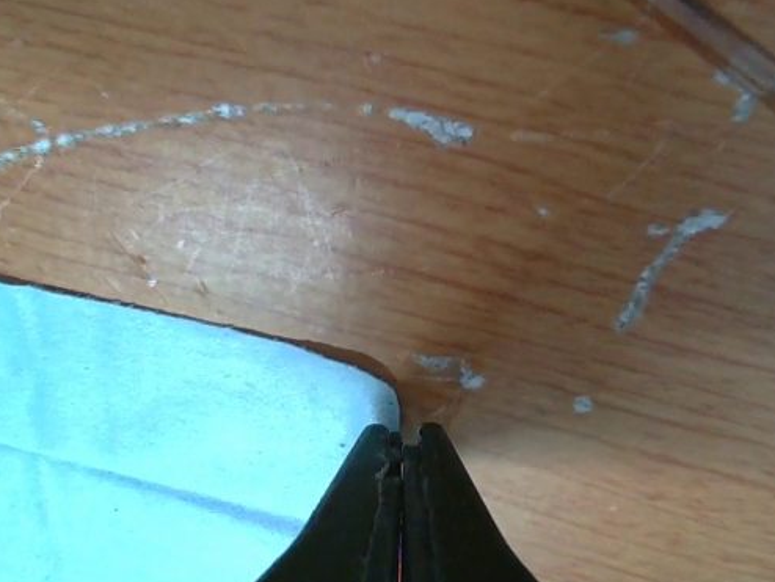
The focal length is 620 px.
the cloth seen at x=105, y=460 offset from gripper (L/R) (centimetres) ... left by 5.6
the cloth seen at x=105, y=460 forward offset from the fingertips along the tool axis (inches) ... 0.5
